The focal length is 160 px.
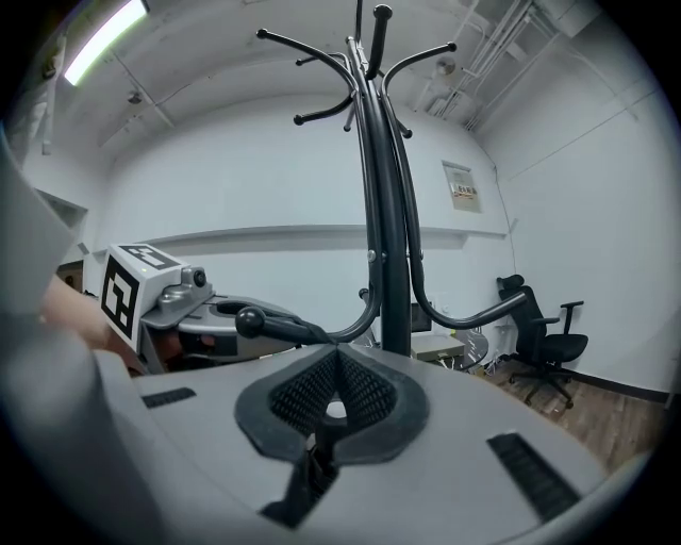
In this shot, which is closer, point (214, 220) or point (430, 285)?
point (214, 220)

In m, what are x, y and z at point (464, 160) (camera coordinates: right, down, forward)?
(1.409, -1.208, 1.348)

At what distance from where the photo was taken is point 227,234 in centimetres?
117.7

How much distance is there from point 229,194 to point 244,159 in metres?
0.36

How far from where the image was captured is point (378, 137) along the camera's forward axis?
16.0 cm

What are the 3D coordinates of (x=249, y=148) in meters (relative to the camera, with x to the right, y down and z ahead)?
(-0.828, -1.078, 1.153)

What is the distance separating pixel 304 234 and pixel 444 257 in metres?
1.26

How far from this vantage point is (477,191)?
1.33 meters

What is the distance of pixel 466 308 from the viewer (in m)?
1.28

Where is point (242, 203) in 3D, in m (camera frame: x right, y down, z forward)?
(-0.781, -0.499, 1.113)

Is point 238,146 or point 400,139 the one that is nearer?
point 400,139

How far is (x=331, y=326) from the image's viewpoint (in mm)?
1186

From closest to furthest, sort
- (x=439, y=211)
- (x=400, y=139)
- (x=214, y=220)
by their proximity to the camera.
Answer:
(x=400, y=139)
(x=214, y=220)
(x=439, y=211)

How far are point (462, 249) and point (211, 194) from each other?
7.783ft

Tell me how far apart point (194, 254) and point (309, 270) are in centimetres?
107.6

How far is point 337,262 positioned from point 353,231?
28.3 centimetres

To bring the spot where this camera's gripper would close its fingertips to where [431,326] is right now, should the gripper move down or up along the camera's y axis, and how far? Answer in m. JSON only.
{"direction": "down", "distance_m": 0.271}

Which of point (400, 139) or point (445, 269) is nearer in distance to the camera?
point (400, 139)

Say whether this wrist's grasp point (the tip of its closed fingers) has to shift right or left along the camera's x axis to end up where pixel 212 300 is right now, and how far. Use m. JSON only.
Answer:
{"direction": "left", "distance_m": 0.128}

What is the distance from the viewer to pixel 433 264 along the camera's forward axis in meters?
1.32

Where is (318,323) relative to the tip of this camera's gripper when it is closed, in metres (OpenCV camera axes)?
(-0.158, 0.379, 1.075)

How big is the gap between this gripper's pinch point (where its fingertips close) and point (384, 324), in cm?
7.0

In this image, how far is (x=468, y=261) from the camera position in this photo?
1329 mm

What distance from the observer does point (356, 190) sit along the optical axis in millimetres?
1195

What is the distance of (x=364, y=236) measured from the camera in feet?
4.19

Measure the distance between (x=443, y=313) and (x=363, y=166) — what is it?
2.913ft

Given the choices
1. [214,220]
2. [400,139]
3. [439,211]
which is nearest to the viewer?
[400,139]
